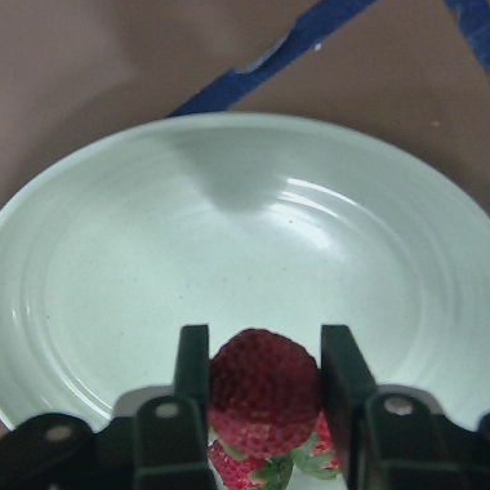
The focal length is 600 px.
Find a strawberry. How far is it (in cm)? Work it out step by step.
Position in the image: (263, 405)
Edge pixels: (263, 458), (267, 330)
Size in the image = sqrt((267 - 263)^2 + (458 - 330)^2) = 128 px
Physical size: about 3.0 cm
Distance from the camera = focal length * physical size / size in the image = 600 * 3.0 / 128 = 14.1 cm
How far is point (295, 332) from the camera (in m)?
0.23
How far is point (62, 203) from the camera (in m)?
0.19
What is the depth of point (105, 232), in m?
0.21
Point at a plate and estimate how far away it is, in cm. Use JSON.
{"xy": [232, 222], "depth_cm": 20.4}
